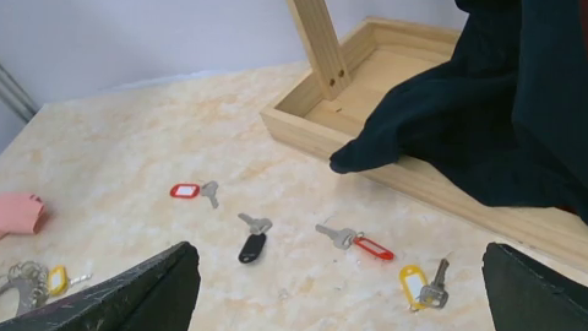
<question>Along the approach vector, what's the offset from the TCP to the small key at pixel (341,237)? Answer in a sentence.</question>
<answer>Measured along the approach axis, the fingertips are short of the small key at pixel (341,237) by 20.9 centimeters.</answer>
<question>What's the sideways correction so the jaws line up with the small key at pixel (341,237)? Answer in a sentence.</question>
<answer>The left-right offset of the small key at pixel (341,237) with respect to the end effector is 1.2 centimeters to the left.</answer>
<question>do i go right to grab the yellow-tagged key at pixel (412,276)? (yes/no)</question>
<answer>yes</answer>
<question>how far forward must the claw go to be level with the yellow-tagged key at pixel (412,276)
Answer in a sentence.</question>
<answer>The forward distance from the fingertips along the gripper's axis to the yellow-tagged key at pixel (412,276) is 14.9 centimeters.</answer>
